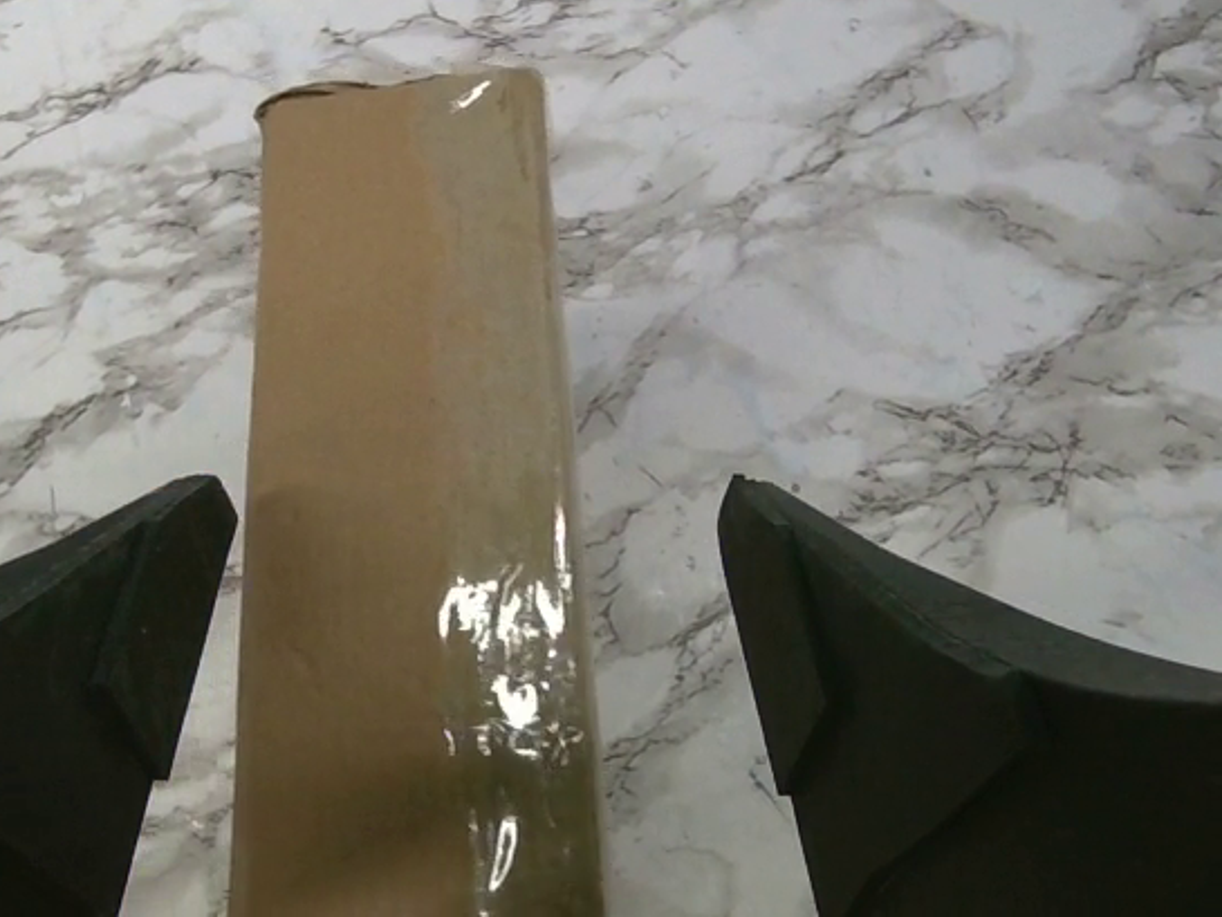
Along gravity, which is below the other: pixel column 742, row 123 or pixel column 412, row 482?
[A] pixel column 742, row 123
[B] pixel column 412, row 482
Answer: A
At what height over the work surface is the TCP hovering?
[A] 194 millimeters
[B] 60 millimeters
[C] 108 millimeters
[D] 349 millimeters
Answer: A
